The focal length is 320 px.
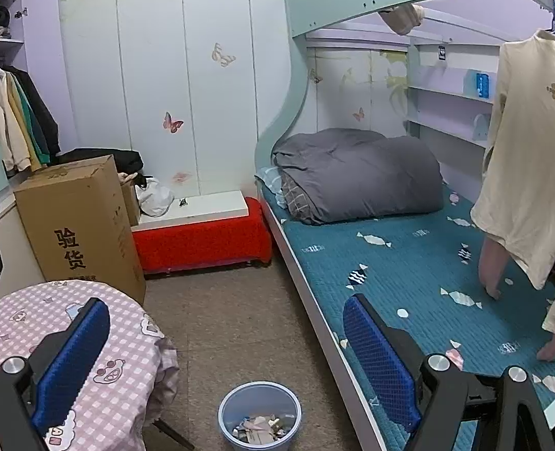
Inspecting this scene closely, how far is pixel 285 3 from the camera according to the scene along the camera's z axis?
1597 mm

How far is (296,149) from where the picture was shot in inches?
70.72

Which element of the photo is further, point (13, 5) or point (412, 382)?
point (13, 5)

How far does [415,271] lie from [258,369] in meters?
0.766

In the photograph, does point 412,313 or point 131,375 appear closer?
point 131,375

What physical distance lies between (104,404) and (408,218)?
153.5cm

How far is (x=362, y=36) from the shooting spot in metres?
1.758

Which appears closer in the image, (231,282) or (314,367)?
(314,367)

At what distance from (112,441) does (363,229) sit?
4.413 feet

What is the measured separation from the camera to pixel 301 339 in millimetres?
1429

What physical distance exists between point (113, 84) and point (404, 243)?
1.807 meters

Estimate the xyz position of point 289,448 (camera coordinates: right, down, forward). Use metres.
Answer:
(0.076, 0.797, 0.934)

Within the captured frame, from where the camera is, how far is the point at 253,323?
1536mm

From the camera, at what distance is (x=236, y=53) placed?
5.520 feet

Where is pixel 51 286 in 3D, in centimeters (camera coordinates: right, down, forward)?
(-58.2, 17.0, 66.3)

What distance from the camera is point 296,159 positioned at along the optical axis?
5.570 ft

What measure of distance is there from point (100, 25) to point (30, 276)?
1.482 m

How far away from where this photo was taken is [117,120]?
167.3 cm

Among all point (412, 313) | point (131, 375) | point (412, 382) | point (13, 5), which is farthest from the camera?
point (13, 5)

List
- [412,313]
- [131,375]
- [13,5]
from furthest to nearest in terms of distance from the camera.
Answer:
[13,5]
[412,313]
[131,375]

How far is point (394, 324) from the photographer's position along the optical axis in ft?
3.031

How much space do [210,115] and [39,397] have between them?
1.930 metres

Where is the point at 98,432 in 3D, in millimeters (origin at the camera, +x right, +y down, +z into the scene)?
(-254, 324, 347)
